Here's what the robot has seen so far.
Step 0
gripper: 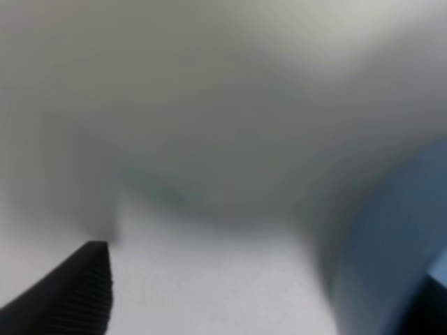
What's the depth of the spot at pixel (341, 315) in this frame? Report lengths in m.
Around 0.143 m

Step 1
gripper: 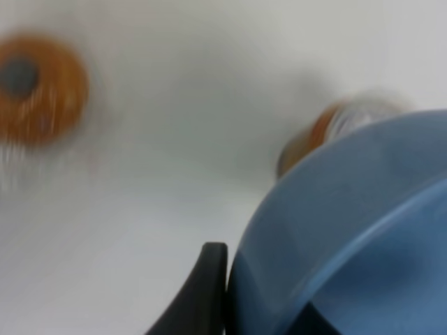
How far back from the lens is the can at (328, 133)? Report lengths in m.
Around 0.235 m

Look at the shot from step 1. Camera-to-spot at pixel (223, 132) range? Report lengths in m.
Around 0.310 m

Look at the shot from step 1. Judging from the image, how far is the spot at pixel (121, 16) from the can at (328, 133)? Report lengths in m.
Around 0.176 m

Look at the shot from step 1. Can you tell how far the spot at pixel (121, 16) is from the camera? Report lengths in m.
Around 0.308 m

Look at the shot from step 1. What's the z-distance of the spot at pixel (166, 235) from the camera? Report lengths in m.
Around 0.294 m

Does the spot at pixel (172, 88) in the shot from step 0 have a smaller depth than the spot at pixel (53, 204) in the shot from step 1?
Yes

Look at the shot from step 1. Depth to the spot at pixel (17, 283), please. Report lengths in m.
Around 0.276 m

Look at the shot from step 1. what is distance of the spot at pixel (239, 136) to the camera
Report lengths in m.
Around 0.311 m

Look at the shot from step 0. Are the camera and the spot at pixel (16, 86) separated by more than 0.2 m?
No

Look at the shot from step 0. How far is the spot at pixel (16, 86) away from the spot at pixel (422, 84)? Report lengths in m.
Around 0.124 m

